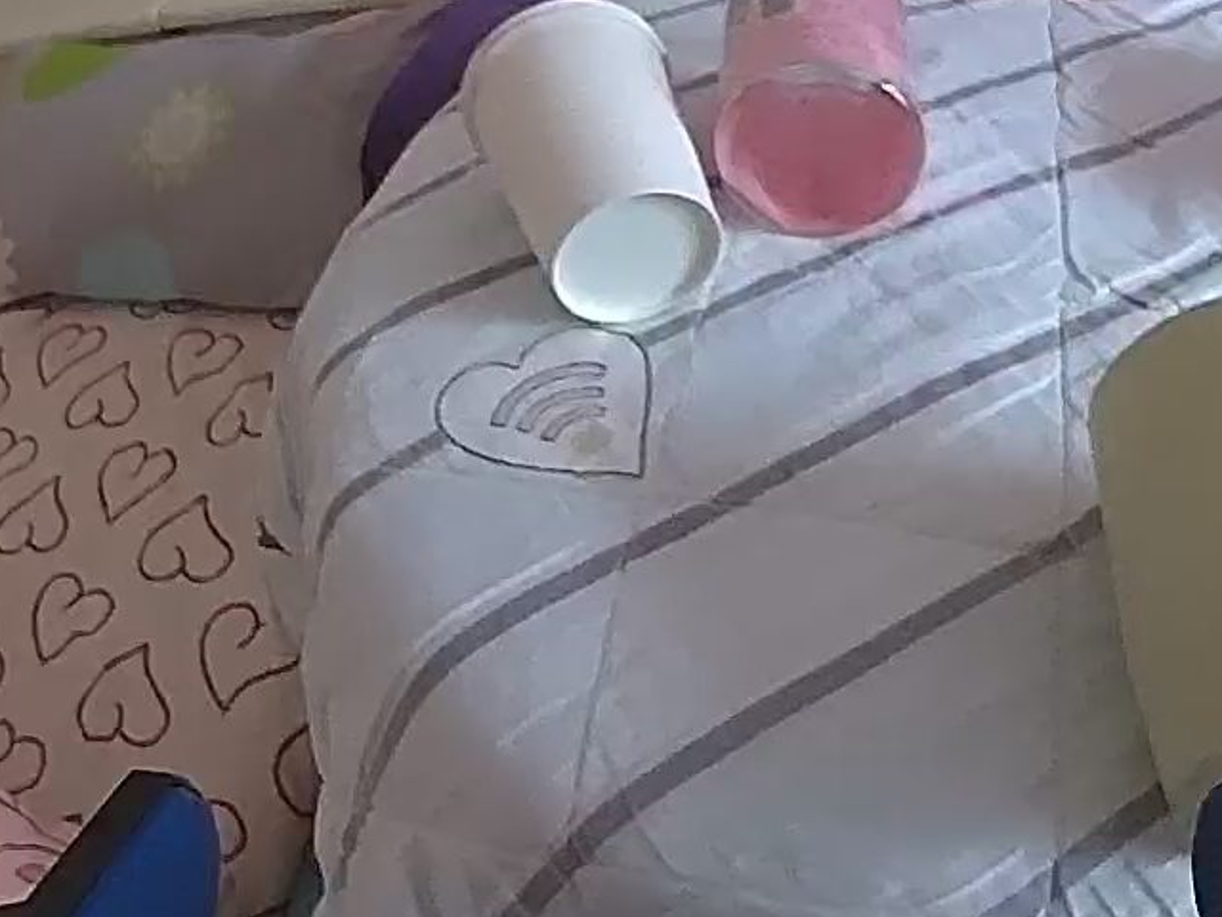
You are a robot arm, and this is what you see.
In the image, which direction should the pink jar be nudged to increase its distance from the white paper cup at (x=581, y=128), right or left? right
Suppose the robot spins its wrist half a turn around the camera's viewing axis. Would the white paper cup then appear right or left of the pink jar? right
